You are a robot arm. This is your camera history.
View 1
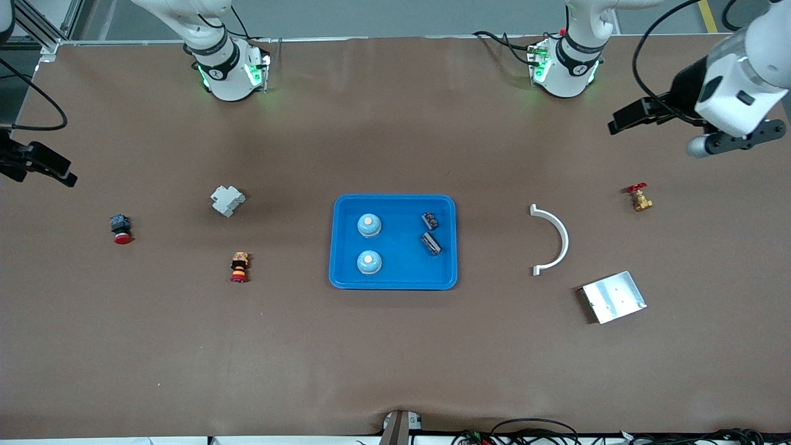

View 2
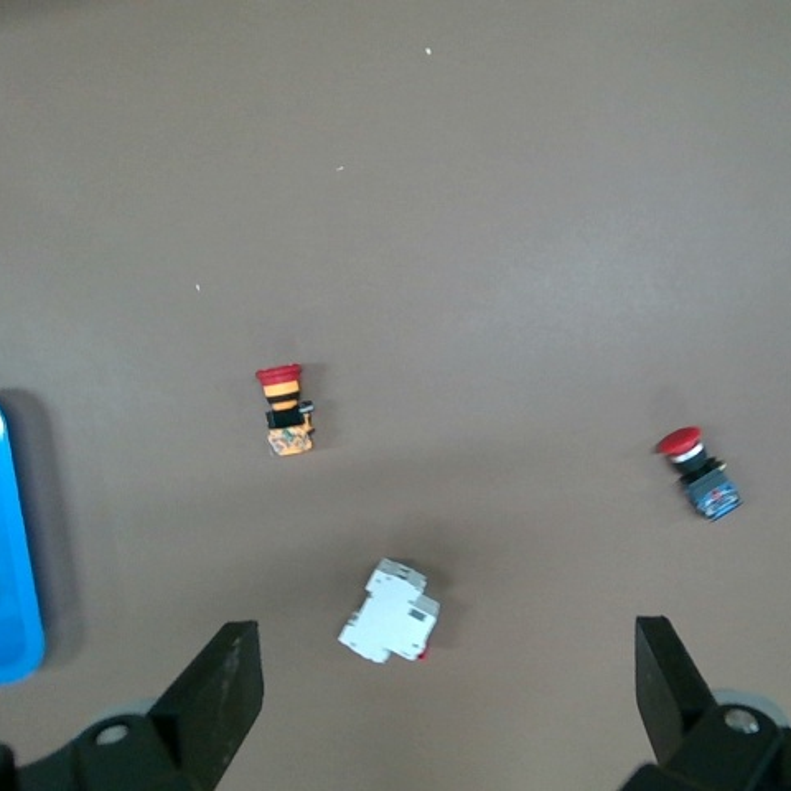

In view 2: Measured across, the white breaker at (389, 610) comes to 0.066 meters.
